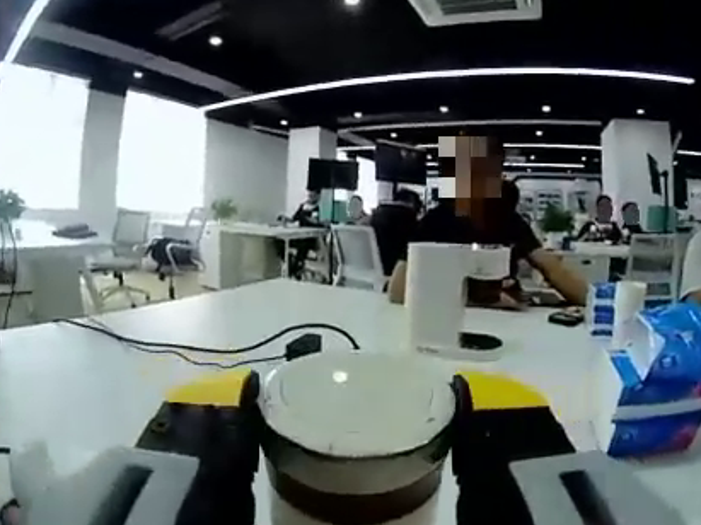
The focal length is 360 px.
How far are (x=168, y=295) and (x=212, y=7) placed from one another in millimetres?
2922

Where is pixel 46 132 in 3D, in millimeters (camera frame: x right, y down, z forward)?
(-3881, -1482, 3117)

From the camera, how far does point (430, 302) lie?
691 millimetres

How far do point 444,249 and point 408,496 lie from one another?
2.001 ft

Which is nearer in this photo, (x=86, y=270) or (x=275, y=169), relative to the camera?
(x=86, y=270)

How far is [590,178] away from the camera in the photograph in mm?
4844

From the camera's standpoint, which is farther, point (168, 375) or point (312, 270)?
point (312, 270)

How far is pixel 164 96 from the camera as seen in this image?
4.64 meters

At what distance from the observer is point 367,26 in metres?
3.10

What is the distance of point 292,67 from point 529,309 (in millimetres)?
4377

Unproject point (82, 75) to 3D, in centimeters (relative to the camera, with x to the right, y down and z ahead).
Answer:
(-366.1, -236.5, 335.4)

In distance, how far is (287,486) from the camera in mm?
87

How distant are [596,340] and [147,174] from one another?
5.55 metres

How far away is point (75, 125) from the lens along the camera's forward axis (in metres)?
3.49

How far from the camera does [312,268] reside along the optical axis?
453.7 centimetres

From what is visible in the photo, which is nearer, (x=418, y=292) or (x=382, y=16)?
(x=418, y=292)

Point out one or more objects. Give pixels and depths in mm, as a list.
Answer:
- cup lid (355, 438): 82 mm

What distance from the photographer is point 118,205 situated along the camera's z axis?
4285mm
